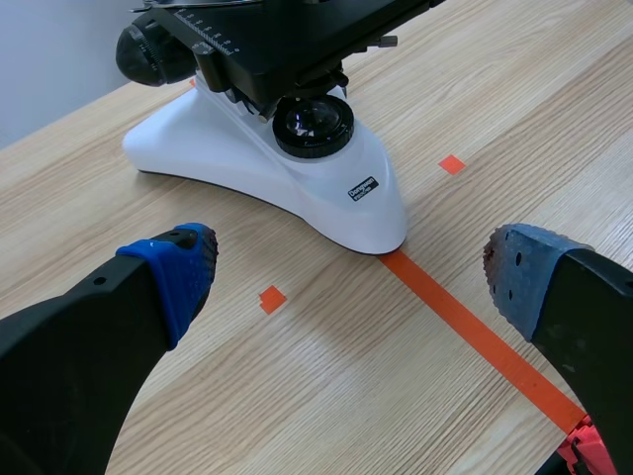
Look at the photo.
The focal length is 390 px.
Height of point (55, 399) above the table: 8.8 in
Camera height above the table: 11.4 in
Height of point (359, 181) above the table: 2.3 in
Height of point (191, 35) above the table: 7.1 in
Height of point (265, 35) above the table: 7.1 in
